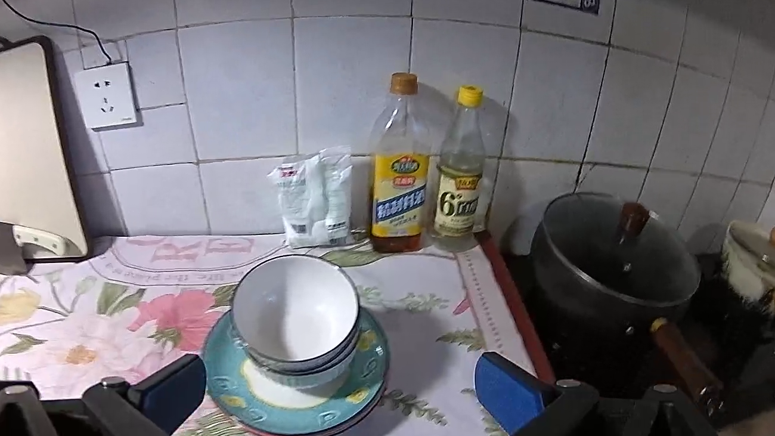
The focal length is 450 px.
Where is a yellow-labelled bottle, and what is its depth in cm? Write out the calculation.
Position in the image: (400, 140)
Edges: (373, 162), (428, 162)
Size in pixels = 428 - 373 = 55 px
Actual size ≈ 7.3 cm
Depth = focal length × actual size / size in pixels = 450 × 7.3 / 55 = 59.7 cm
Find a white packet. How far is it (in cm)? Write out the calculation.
Position in the image: (315, 197)
Edges: (307, 157), (327, 245)
Size in pixels = √((327 - 307)² + (245 - 157)²) = 90 px
Actual size ≈ 13.1 cm
Depth = focal length × actual size / size in pixels = 450 × 13.1 / 90 = 65.5 cm
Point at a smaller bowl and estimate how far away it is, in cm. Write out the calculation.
Position in the image: (294, 307)
Edges: (232, 314), (359, 314)
Size in pixels = 359 - 232 = 127 px
Actual size ≈ 11.8 cm
Depth = focal length × actual size / size in pixels = 450 × 11.8 / 127 = 41.8 cm
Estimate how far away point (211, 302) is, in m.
0.576
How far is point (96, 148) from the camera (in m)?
0.591
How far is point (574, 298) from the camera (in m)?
0.487
